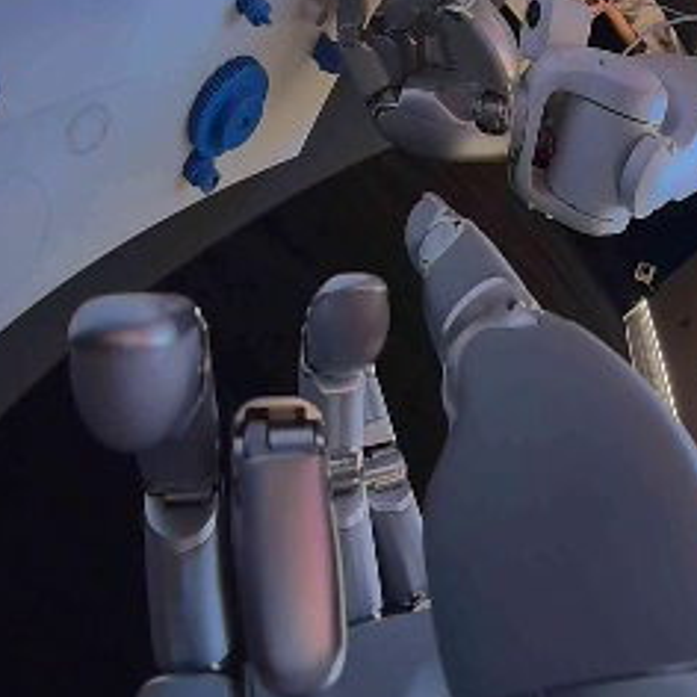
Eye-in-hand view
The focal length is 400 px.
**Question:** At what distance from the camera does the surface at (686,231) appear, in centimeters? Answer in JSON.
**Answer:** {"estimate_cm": 194.5}

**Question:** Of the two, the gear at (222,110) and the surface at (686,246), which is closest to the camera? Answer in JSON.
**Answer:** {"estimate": "gear at (222,110)"}

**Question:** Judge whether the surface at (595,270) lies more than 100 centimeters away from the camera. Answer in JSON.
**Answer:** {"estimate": true}

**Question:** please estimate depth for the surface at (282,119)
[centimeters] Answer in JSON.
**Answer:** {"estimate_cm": 33.7}

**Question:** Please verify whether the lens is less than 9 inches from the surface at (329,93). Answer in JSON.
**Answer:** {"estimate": false}

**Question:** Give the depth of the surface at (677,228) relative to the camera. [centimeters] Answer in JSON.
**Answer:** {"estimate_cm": 197.1}

